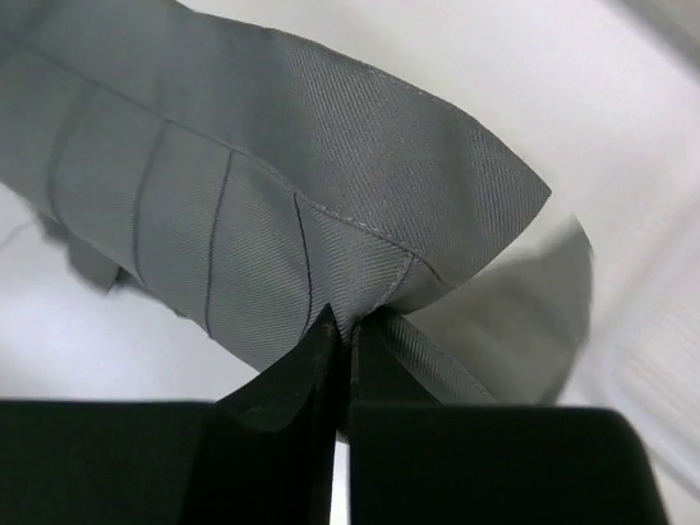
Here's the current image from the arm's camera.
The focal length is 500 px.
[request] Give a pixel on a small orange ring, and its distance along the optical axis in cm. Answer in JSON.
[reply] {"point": null, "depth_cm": null}
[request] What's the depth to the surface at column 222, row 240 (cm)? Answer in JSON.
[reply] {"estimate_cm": 16.5}
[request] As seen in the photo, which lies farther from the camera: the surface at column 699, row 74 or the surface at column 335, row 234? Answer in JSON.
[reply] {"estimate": "surface at column 699, row 74"}
